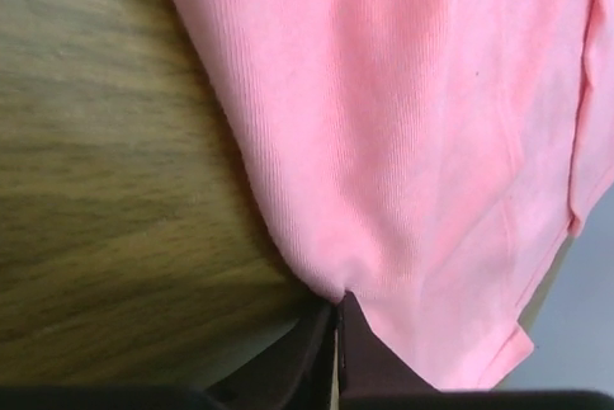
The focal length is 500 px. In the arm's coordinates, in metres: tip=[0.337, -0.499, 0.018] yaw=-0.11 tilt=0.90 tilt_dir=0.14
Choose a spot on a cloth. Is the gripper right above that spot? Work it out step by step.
Cloth: pixel (423, 89)
Spot straight below the gripper: (332, 295)
Offset right in the picture ≈ 0.026 m
Offset up in the picture ≈ 0.058 m
Picture right, in the arm's axes = (cos(yaw), sin(yaw)) = (cos(-0.11), sin(-0.11)) = (0.994, -0.110)
Picture up, in the arm's axes = (-sin(yaw), cos(yaw)) = (0.110, 0.994)
Move = offset right · picture right + offset up · picture up = 0.026 · (0.994, -0.110) + 0.058 · (0.110, 0.994) = (0.032, 0.055) m
New position = tip + move = (0.337, -0.499) + (0.032, 0.055) = (0.369, -0.444) m
Distance to move = √(0.032² + 0.055²) = 0.064 m
Lined up (within 0.02 m)? 0.064 ≥ 0.02, so no
